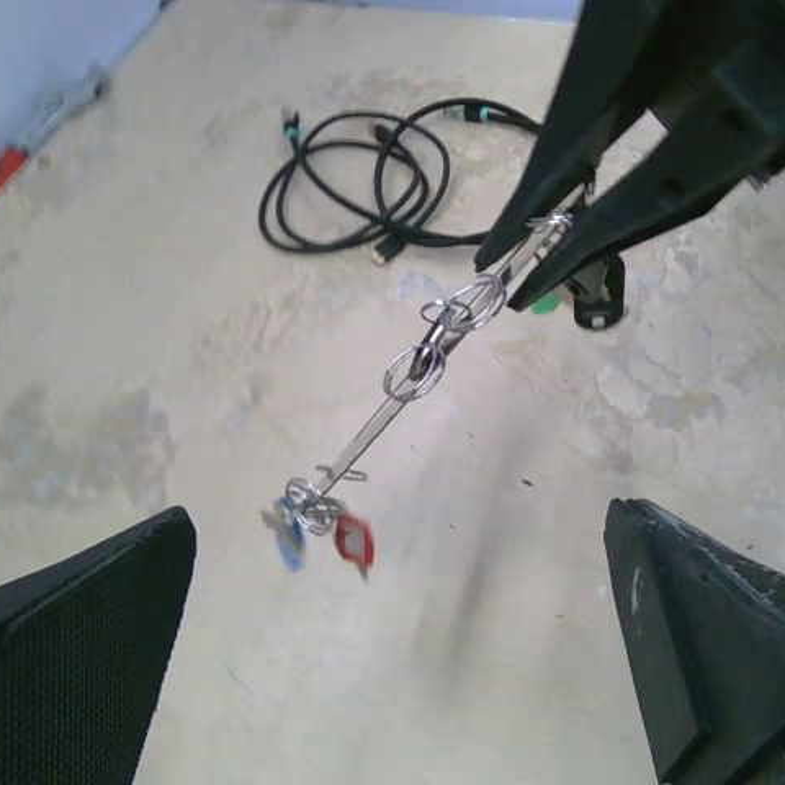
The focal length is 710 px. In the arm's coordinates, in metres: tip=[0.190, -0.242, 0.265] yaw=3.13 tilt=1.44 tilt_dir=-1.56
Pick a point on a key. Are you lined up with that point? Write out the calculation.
Key: pixel (352, 527)
Going straight down, the gripper lands at: (508, 721)
Error right in the image ~ -0.088 m
Error up in the image ~ 0.109 m
Image right, in the arm's axes = (cos(yaw), sin(yaw)) = (cos(3.13), sin(3.13)) = (-1.000, 0.012)
Image up, in the arm's axes = (-sin(yaw), cos(yaw)) = (-0.012, -1.000)
Move = error right * image right + error up * image up = -0.088 * (-1.000, 0.012) + 0.109 * (-0.012, -1.000) = (0.087, -0.110) m
Target = tip + move = (0.190, -0.242) + (0.087, -0.110) = (0.277, -0.352) m
Distance to move = sqrt(0.087**2 + (-0.110)**2) = 0.140 m
Lined up (within 0.02 m)? 0.140 >= 0.02, so no
